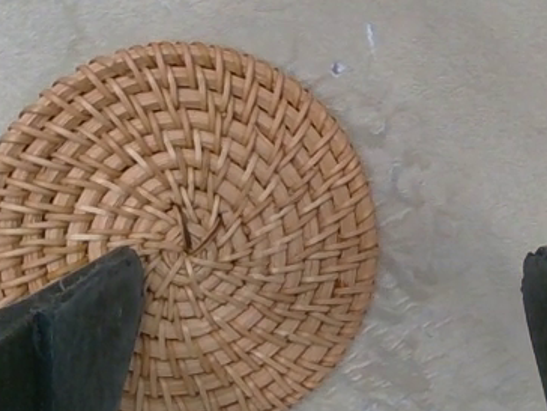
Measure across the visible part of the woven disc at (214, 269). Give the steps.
Real size ≈ 9.9 cm
Opposite edges: (42, 95), (322, 379)
Size in pixels = √((322 - 42)² + (379 - 95)²) = 399 px
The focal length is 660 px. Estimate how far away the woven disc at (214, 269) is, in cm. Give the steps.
Distance from the camera = focal length × real size / size in pixels = 660 × 9.9 / 399 = 16.4 cm
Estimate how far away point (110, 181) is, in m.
0.154
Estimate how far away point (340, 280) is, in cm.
17.2
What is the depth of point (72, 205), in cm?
15.2
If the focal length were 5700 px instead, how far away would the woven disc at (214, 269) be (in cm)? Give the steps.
Distance from the camera = focal length × real size / size in pixels = 5700 × 9.9 / 399 = 141.4 cm
